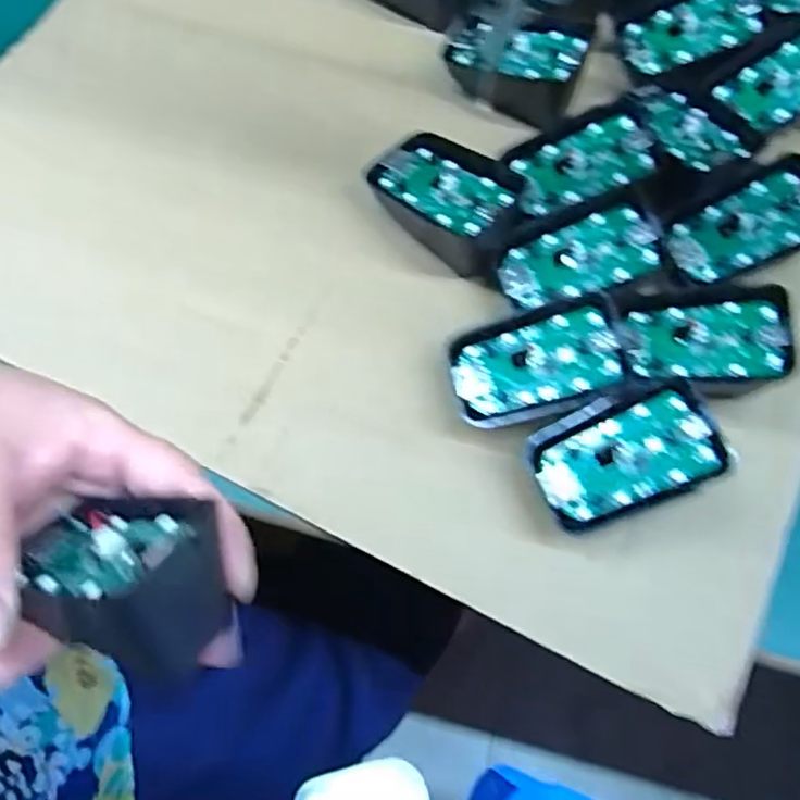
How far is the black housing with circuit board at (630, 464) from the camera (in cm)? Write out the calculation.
Endpoints: (538, 490), (708, 416)
True size ≈ 7.4 cm
Size in pixels = sqrt((708 - 538)^2 + (490 - 416)^2) = 185 px
Focal length ≈ 700 px
Depth = focal length * true size / size in pixels = 700 * 7.4 / 185 = 28.0 cm
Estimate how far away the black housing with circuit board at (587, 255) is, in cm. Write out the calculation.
Endpoints: (502, 293), (656, 226)
True size ≈ 7.5 cm
Size in pixels = sqrt((656 - 502)^2 + (293 - 226)^2) = 168 px
Depth = focal length * true size / size in pixels = 700 * 7.5 / 168 = 31.2 cm
